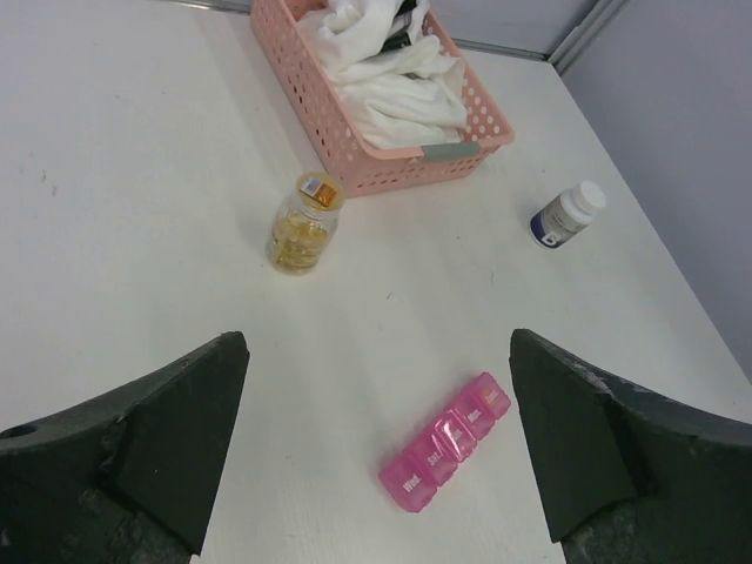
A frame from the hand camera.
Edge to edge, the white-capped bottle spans 0.045 m.
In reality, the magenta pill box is 0.040 m wide.
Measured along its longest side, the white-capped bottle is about 0.091 m.
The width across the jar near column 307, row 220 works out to 0.047 m.
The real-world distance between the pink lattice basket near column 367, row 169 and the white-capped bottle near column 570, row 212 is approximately 0.248 m.
